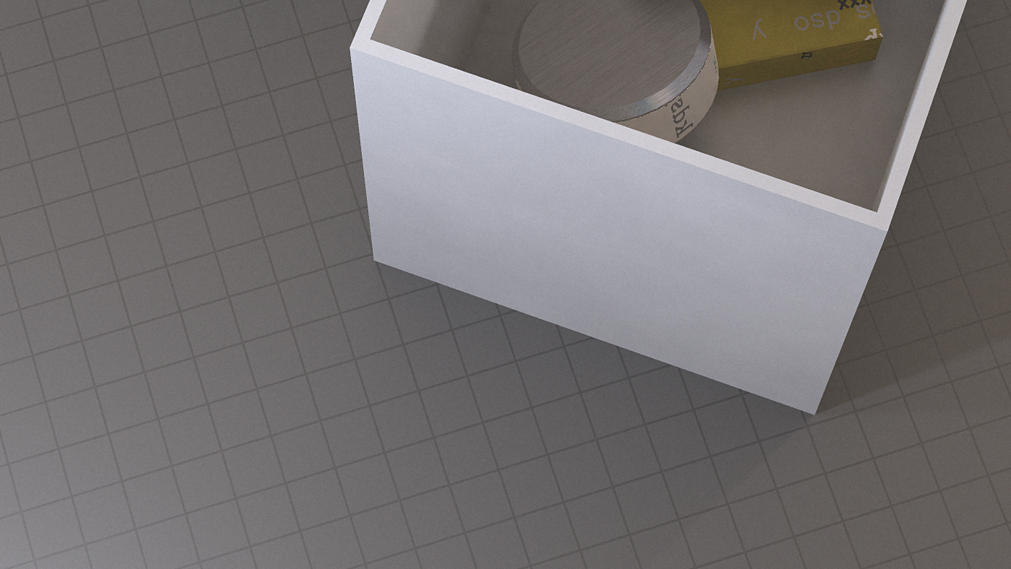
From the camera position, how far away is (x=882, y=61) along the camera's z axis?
3.928ft

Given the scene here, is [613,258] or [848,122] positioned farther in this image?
[848,122]

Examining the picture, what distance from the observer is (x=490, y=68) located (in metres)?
1.195

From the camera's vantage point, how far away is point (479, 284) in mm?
1146

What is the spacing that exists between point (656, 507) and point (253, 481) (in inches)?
6.64

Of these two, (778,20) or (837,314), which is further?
(778,20)

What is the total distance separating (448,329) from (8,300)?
0.621ft

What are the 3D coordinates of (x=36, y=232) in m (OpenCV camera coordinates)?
(-0.203, -0.022, 1.170)

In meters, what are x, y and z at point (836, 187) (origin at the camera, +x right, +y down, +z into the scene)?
(0.144, -0.042, 1.177)

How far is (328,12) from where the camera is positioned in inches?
47.50

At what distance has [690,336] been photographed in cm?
111.0

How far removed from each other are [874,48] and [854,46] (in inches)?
0.46

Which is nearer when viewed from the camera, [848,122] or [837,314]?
[837,314]

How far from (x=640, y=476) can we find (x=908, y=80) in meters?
0.217

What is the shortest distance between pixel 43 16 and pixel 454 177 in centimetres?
26.0

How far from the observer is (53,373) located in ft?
3.770

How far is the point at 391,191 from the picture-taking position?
1.081 meters

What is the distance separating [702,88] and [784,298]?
13.0cm

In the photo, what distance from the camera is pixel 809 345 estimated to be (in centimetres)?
107.0

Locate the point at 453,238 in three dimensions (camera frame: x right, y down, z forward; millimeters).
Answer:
(-21, -19, 1105)

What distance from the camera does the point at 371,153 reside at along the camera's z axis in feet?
3.442
